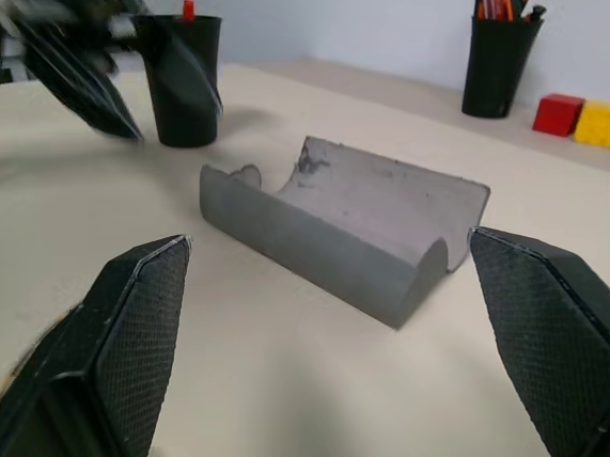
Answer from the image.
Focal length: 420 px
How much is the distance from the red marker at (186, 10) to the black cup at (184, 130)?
Around 107 millimetres.

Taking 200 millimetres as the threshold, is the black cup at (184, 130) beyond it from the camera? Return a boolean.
True

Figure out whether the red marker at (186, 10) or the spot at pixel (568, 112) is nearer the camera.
The red marker at (186, 10).

